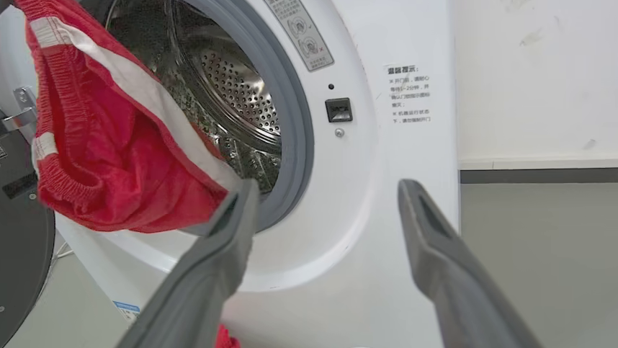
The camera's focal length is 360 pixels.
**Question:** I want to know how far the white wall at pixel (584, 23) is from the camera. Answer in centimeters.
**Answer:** 67.4 centimeters.

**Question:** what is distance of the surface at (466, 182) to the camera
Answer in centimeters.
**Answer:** 95.2 centimeters.

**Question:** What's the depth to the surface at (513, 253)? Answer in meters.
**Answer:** 0.725 meters.

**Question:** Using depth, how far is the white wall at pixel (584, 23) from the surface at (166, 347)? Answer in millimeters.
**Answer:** 907 millimeters.

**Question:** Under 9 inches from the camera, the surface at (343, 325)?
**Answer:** No.

